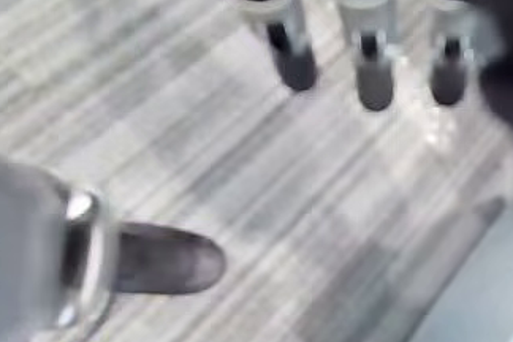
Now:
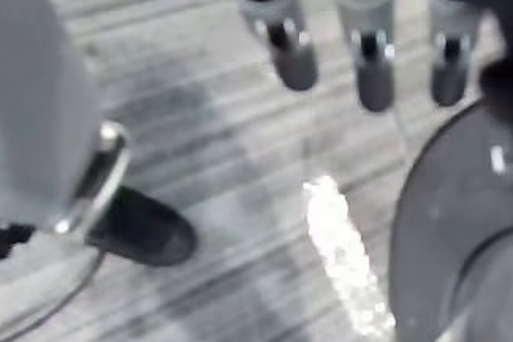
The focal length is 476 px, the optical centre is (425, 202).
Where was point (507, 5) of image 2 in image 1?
on the gripper
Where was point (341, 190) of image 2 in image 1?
out of view
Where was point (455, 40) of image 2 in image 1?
on the gripper
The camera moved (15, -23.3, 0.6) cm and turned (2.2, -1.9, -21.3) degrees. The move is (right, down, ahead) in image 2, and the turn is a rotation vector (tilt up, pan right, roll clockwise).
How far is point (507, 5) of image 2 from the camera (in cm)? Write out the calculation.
Match in image 1: it moves with the camera, so can't triangulate
Depth ≈ 5.3 cm
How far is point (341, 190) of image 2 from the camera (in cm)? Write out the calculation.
Match in image 1: out of view, so can't triangulate
Depth ≈ 61.1 cm
